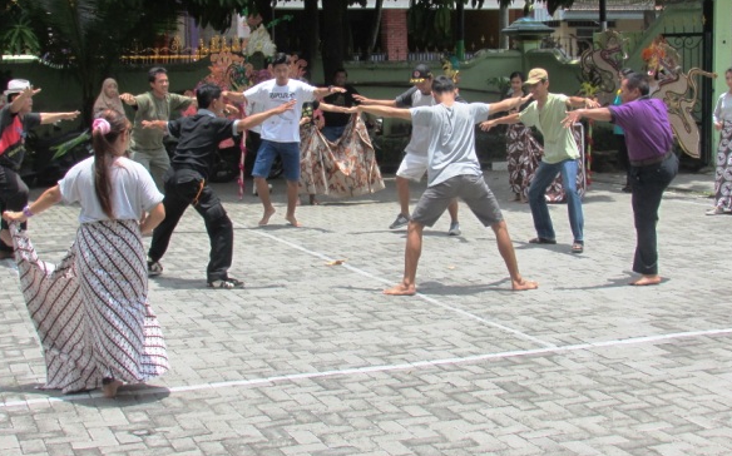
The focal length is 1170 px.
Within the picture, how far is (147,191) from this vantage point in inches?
249

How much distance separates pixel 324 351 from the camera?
290 inches

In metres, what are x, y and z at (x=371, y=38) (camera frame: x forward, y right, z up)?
(24.96, 0.12, 4.05)

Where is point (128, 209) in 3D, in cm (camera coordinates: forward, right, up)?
(631, -128, 10)

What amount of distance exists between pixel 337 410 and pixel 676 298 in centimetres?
369

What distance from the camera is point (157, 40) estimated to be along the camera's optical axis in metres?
18.7

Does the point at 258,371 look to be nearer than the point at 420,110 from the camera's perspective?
Yes

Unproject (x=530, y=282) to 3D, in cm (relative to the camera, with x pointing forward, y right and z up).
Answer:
(928, 131, -43)

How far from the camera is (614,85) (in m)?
17.0

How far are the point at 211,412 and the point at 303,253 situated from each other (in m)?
4.97

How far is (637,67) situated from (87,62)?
8632 mm

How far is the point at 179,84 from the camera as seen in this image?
1902cm

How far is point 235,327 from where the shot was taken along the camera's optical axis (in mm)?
8015

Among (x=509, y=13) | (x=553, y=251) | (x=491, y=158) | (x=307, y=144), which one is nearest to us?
(x=553, y=251)

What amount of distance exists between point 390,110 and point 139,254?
3.32m

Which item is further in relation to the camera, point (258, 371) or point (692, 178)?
point (692, 178)

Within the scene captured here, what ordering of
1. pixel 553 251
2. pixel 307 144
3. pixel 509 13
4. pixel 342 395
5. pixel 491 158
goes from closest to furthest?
1. pixel 342 395
2. pixel 553 251
3. pixel 307 144
4. pixel 491 158
5. pixel 509 13

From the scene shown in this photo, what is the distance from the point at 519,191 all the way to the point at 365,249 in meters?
4.05

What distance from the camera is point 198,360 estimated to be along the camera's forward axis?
23.5ft

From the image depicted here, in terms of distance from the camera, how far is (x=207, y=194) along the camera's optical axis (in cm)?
937

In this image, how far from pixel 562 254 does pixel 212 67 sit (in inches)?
289

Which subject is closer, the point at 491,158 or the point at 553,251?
the point at 553,251

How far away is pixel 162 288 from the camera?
30.8 ft
